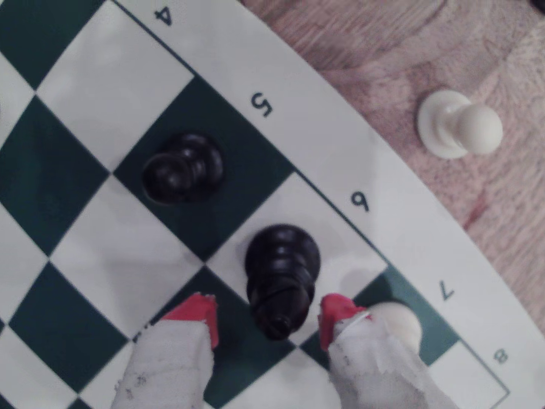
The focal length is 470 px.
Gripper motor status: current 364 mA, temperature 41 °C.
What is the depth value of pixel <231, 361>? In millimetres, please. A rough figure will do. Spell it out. One hundred thirty-seven millimetres
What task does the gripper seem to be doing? Picking up or placing a chess piece.
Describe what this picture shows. A gripper with red-tipped fingers is positioned around a black chess piece on a green and white board, with another black piece nearby and a white pawn off to the side on a wood-grain surface.
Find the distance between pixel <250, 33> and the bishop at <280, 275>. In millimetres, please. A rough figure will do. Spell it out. Sixty-three millimetres
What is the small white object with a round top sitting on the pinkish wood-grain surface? It is a white chess pawn.
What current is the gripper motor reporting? The gripper motor is reporting a current of 364 mA.
